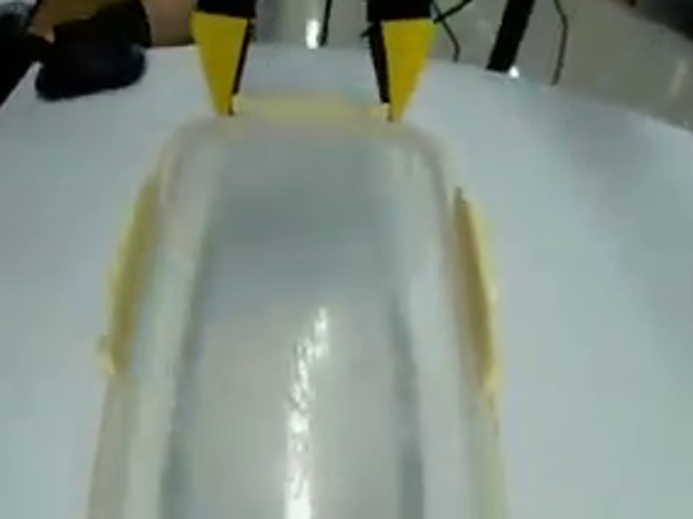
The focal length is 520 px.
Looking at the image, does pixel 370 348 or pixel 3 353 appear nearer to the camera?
pixel 370 348

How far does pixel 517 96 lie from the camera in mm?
458

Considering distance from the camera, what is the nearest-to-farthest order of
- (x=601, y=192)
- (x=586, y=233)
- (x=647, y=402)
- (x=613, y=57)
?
1. (x=647, y=402)
2. (x=586, y=233)
3. (x=601, y=192)
4. (x=613, y=57)

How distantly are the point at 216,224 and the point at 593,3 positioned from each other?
14.309 feet

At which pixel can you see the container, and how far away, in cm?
[297,378], 18.4 cm

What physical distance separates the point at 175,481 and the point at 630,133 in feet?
1.675

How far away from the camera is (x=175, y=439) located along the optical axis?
0.170 m

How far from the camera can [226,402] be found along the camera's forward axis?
178 millimetres

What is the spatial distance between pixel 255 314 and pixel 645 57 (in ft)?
12.051

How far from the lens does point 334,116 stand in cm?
20.0

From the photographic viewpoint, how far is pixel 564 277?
309mm

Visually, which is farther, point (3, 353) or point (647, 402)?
point (647, 402)

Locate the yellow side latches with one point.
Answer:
(476, 292)

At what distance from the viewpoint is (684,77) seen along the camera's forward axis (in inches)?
114.06

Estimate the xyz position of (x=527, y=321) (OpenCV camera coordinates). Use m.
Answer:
(0.103, 0.031, 0.281)

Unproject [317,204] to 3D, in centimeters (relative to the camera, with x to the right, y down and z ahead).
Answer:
(-1.2, -2.3, 21.7)

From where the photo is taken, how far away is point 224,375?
18.4cm

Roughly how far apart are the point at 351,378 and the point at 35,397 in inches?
6.16

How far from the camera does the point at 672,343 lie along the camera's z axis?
0.953ft
